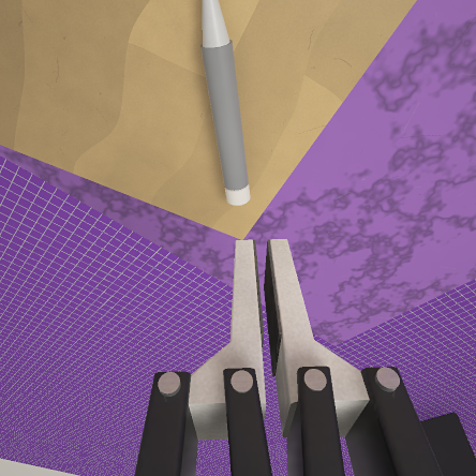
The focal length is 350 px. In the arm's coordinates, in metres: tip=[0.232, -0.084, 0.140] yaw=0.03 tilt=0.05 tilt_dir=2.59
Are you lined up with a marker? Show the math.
Marker: pixel (223, 97)
Spot straight below the gripper: (254, 125)
Offset right in the picture: about -0.015 m
Offset up in the picture: about 0.021 m
Picture right, in the arm's axes = (cos(yaw), sin(yaw)) = (cos(0.03), sin(0.03)) = (1.000, 0.030)
Picture up, in the arm's axes = (-sin(yaw), cos(yaw)) = (-0.030, 1.000)
Move = offset right * picture right + offset up * picture up = -0.015 * (1.000, 0.030) + 0.021 * (-0.030, 1.000) = (-0.016, 0.021) m
Goal = tip + move = (0.232, -0.084) + (-0.016, 0.021) = (0.216, -0.063) m
Distance to move = sqrt((-0.016)^2 + 0.021^2) = 0.026 m
Lined up (within 0.02 m)? 0.026 >= 0.02, so no
